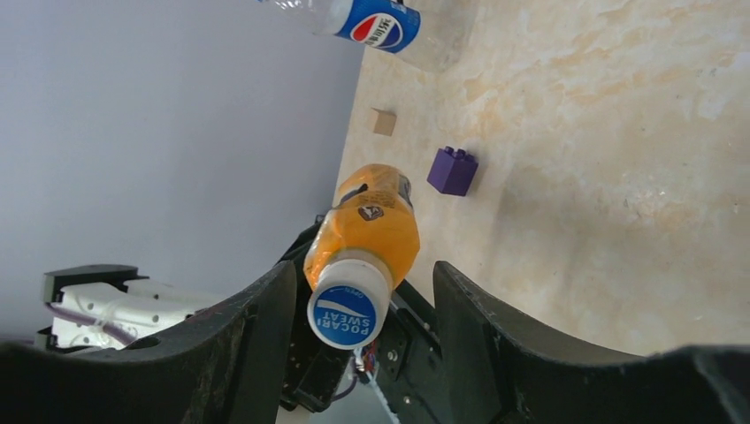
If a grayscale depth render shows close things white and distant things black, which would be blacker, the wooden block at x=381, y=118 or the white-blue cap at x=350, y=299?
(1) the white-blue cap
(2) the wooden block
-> (2) the wooden block
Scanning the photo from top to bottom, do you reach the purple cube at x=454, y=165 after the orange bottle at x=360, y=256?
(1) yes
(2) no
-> (2) no
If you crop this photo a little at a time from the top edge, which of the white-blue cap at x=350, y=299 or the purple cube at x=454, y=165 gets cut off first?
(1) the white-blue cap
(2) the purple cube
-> (2) the purple cube
